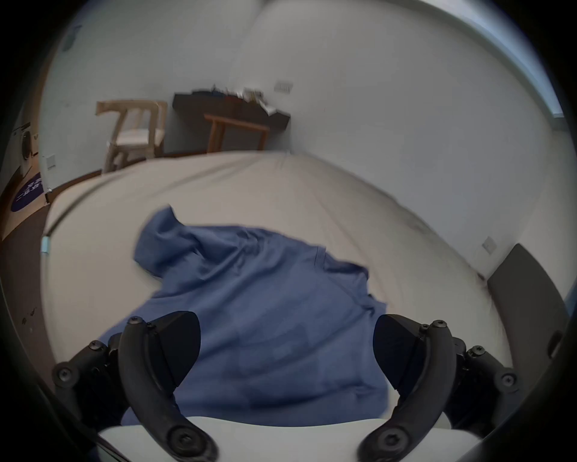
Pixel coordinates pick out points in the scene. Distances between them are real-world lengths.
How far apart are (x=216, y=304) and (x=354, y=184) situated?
965mm

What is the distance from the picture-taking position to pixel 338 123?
1.083m

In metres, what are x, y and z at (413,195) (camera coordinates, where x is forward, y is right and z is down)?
(1.009, 0.904, -0.262)

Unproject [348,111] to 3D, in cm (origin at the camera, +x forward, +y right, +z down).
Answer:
(100.8, 43.5, -88.1)

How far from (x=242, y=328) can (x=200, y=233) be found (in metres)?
0.133

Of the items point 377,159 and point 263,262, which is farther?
point 377,159

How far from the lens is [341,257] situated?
342 millimetres

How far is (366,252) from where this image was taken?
392 mm

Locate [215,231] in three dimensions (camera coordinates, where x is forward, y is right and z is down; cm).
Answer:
(26.1, -11.9, -0.1)

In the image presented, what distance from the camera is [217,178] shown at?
424mm

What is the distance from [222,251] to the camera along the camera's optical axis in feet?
0.725

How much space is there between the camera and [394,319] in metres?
0.072

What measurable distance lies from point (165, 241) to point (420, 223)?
1280 millimetres

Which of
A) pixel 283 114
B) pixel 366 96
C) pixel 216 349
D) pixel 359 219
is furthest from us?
pixel 283 114

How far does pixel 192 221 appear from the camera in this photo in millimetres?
275

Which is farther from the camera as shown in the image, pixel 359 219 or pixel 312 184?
pixel 312 184

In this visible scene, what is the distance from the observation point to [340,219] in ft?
1.589

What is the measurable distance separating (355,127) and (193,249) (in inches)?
51.00

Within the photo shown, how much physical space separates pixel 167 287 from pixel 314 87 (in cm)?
152.6

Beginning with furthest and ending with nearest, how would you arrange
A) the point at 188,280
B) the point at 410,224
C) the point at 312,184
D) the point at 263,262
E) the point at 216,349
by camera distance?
the point at 410,224 > the point at 312,184 > the point at 263,262 > the point at 188,280 > the point at 216,349

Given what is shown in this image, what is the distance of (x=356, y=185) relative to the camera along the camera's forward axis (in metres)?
0.938

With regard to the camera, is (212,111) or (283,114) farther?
(283,114)

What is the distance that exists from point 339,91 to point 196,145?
1.525m
